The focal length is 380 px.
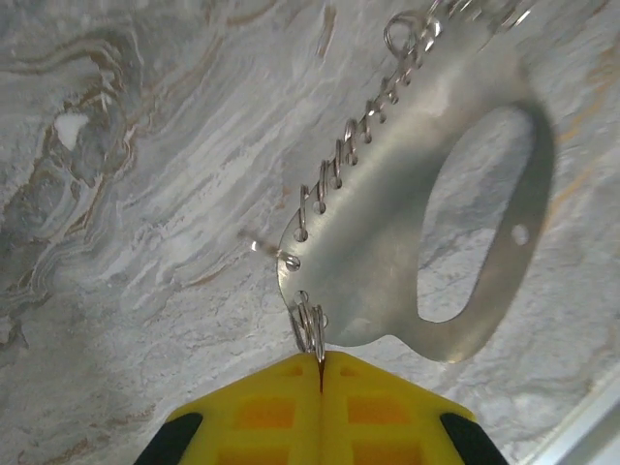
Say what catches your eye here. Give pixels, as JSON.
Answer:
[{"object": "silvery keyring", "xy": [378, 252]}]

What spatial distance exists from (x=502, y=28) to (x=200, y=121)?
0.146 meters

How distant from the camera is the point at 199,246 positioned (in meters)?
0.200

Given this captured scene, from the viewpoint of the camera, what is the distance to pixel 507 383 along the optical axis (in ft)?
0.583

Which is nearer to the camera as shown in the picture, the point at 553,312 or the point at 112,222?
the point at 553,312

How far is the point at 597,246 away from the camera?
16.4 centimetres

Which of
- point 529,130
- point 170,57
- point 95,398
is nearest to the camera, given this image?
point 529,130

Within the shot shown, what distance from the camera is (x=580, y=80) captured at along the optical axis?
0.520 feet

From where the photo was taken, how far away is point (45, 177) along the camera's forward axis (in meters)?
0.214

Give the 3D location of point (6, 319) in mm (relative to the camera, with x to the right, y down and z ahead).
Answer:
(-188, 52, 229)

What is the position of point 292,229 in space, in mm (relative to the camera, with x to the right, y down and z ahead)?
(-11, -2, 185)

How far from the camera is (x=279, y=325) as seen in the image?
0.643ft

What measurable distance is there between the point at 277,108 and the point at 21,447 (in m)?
0.263

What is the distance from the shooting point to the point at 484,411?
181 millimetres

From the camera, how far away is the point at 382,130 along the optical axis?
0.172m

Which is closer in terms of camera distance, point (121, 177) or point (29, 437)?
point (121, 177)

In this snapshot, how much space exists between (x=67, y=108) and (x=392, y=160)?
0.178 metres
